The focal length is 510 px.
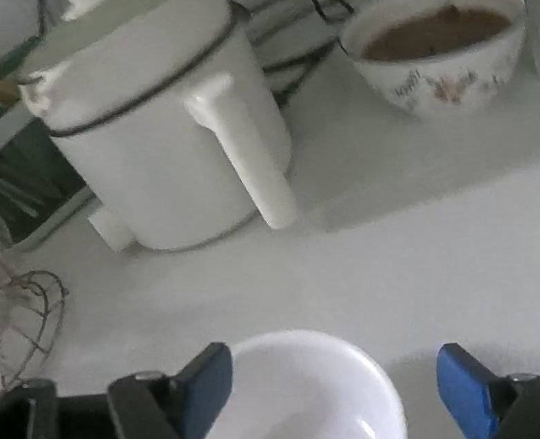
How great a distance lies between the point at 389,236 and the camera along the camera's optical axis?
1.034 feet

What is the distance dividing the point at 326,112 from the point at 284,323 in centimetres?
22.3

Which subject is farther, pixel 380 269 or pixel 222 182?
pixel 222 182

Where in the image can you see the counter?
[499,281]

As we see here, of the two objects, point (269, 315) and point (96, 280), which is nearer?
point (269, 315)

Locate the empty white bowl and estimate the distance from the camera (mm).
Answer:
(319, 419), 245 mm

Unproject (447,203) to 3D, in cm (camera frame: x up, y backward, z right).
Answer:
(1.1, -31.4, 11.4)

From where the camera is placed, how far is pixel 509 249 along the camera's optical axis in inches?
10.53

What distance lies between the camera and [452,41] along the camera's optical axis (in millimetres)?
364

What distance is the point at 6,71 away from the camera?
472mm

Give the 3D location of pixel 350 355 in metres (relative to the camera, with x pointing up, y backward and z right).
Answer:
(-0.059, -0.213, 0.035)

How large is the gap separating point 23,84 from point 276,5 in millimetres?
437

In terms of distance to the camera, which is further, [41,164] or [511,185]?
[41,164]

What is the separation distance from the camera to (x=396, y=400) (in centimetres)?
18.8

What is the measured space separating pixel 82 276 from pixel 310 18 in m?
0.430

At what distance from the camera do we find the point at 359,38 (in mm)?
400

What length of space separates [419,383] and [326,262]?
0.357 ft

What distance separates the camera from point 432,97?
0.335m

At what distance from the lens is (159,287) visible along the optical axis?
14.79 inches
